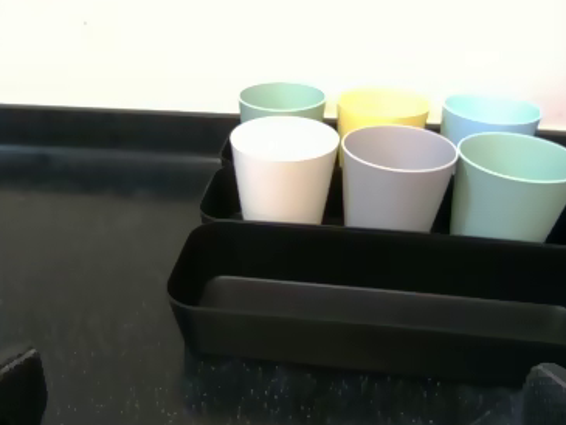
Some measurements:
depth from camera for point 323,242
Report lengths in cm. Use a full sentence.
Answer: Along the camera's viewing axis, point 323,242 is 33.1 cm out.
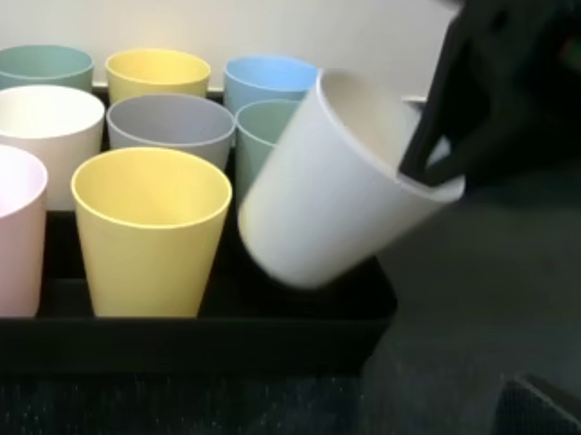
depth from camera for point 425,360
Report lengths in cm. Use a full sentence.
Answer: Along the camera's viewing axis, point 425,360 is 33.3 cm out.
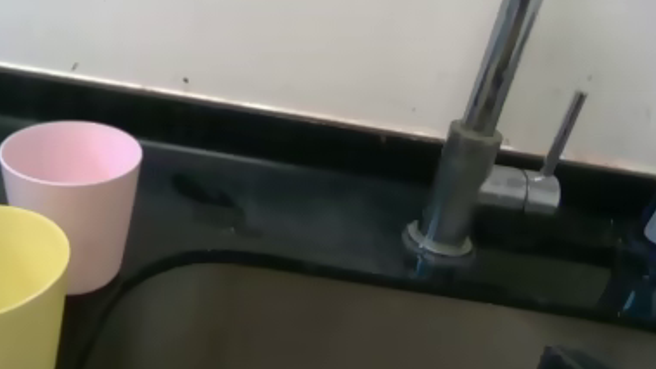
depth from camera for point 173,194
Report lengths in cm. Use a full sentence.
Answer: Along the camera's viewing axis, point 173,194 is 43.1 cm out.
